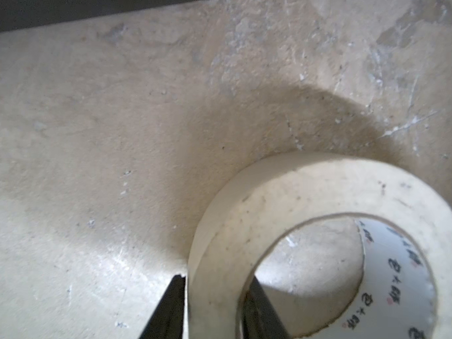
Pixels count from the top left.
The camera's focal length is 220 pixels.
How far must the end effector travel sideways and vertically to aim directly at the tape roll at 406,320? right by 0.083 m, then down by 0.013 m
